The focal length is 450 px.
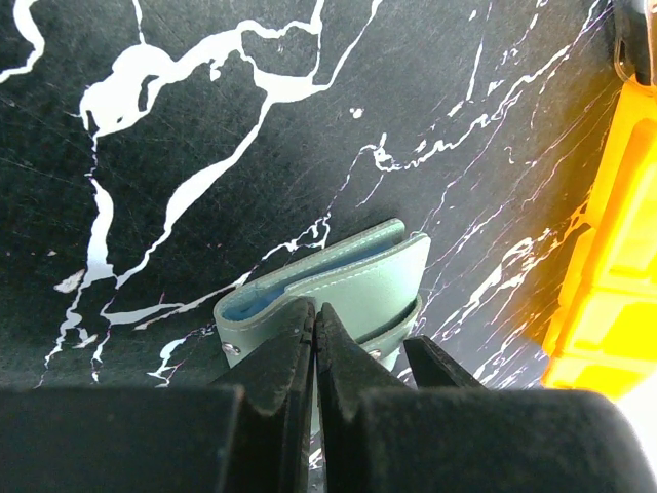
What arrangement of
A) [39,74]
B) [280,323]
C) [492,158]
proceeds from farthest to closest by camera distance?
[492,158] > [280,323] > [39,74]

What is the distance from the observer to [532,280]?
0.29 meters

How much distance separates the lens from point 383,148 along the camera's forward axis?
5.20 inches

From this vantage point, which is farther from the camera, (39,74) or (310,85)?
(310,85)

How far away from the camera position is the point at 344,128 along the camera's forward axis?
0.12 meters

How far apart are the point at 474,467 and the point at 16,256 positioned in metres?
0.10

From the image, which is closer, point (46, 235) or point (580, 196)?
point (46, 235)

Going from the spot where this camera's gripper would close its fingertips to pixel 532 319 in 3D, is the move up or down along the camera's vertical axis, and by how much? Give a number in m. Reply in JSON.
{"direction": "down", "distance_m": 0.041}

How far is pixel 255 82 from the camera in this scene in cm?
9.6

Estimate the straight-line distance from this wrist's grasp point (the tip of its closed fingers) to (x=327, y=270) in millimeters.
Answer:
13

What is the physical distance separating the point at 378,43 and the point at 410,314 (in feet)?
0.38

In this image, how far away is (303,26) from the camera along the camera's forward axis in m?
0.09

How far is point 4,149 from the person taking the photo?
7.8cm

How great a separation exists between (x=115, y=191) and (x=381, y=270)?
0.09m

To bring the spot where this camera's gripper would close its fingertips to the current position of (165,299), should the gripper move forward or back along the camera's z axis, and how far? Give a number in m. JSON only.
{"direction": "back", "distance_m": 0.024}

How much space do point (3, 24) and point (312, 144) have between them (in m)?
0.07

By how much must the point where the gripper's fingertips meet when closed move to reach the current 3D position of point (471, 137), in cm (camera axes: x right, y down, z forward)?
(5.4, -5.6, 0.3)

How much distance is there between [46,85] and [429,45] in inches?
3.49

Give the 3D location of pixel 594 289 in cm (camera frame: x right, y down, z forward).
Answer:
(15.0, 2.4, 25.0)

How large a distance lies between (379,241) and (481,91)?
5.9 centimetres

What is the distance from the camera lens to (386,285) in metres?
0.17

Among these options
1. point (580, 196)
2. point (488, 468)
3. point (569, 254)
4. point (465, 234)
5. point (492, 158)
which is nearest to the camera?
point (488, 468)

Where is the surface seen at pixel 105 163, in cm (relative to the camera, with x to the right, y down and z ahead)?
(-4.6, -1.7, 9.0)

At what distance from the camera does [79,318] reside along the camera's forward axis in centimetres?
11.3

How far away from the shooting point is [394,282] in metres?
0.17

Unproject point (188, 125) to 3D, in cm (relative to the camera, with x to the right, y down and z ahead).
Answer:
(-3.0, -2.6, 9.4)
